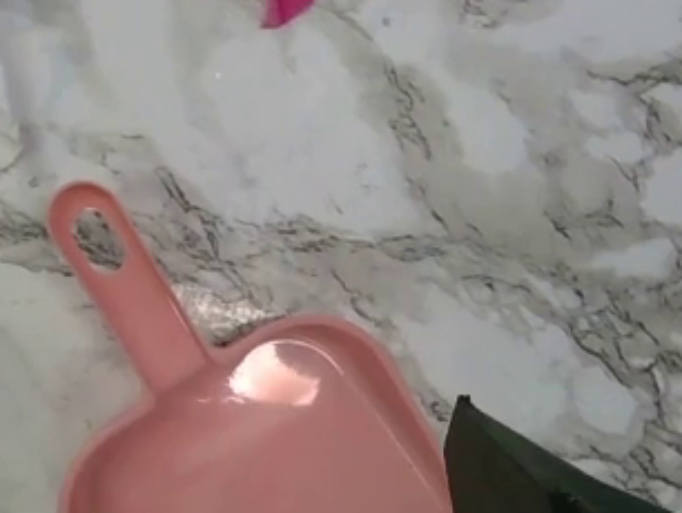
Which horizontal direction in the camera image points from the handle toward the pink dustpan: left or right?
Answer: right
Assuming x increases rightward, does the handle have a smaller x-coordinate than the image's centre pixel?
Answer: yes
